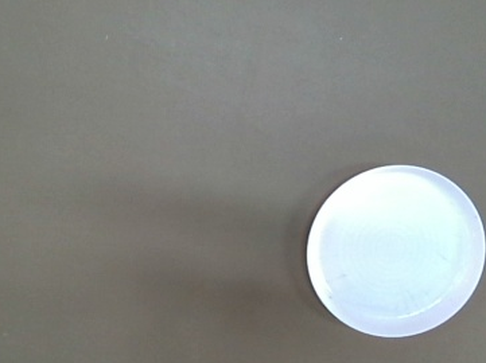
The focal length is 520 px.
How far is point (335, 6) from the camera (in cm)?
52.7
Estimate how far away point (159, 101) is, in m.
0.548
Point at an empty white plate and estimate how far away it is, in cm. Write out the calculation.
Location: (397, 253)
Edge pixels: (396, 166), (396, 336)
Span in the image = 336 - 166 = 170 px
Physical span: about 18.6 cm
Distance = focal length * physical span / span in the image = 520 * 18.6 / 170 = 56.9 cm
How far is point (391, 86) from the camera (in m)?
0.537
